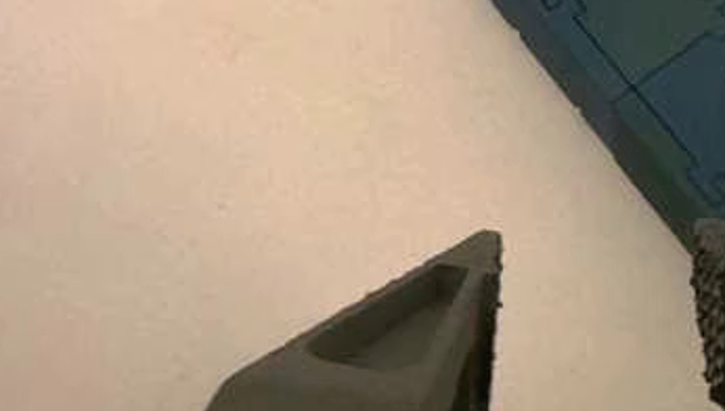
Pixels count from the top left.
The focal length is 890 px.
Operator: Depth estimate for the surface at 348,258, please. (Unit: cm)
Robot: 43.1
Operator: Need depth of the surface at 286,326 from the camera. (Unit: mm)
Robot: 434
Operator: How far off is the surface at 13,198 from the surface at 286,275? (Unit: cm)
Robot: 15.1
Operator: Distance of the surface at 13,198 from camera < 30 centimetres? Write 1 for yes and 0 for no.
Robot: 0
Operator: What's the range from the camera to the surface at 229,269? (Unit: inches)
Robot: 17.6
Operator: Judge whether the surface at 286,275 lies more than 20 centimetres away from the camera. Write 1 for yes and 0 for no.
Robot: 1
